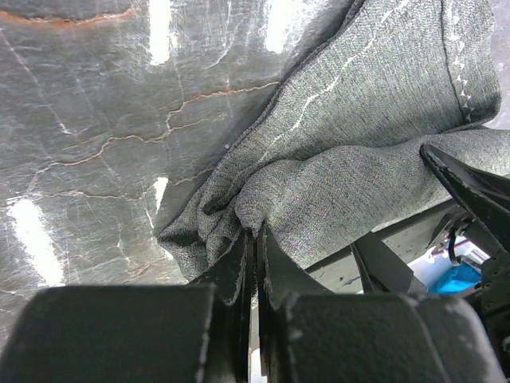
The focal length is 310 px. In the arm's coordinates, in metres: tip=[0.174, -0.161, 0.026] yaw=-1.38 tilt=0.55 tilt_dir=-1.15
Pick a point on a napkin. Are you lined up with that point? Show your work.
Napkin: pixel (358, 159)
Where the gripper would land: (234, 202)
Gap right in the picture ≈ 0.068 m
Gap up in the picture ≈ 0.012 m
Picture right, in the arm's axes = (cos(yaw), sin(yaw)) = (cos(-1.38), sin(-1.38)) = (0.190, -0.982)
Picture up, in the arm's axes = (-sin(yaw), cos(yaw)) = (0.982, 0.190)
Move = gap right * picture right + gap up * picture up = 0.068 * (0.190, -0.982) + 0.012 * (0.982, 0.190) = (0.025, -0.064) m
Goal = tip + move = (0.174, -0.161) + (0.025, -0.064) = (0.199, -0.225) m
Distance to move = sqrt(0.025^2 + (-0.064)^2) = 0.069 m
Lined up (within 0.02 m)? 0.069 >= 0.02, so no
